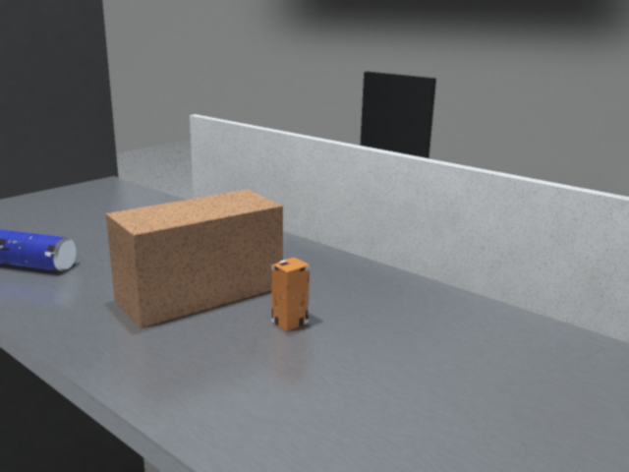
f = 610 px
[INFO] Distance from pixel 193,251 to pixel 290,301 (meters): 0.145m
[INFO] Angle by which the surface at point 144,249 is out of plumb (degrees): 0 degrees
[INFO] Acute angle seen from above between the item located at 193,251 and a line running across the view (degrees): 37 degrees
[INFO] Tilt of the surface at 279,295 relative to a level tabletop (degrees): 90 degrees
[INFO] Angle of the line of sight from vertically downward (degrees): 70 degrees
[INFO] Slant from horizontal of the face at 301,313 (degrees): 90 degrees
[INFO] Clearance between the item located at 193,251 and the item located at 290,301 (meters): 0.079m
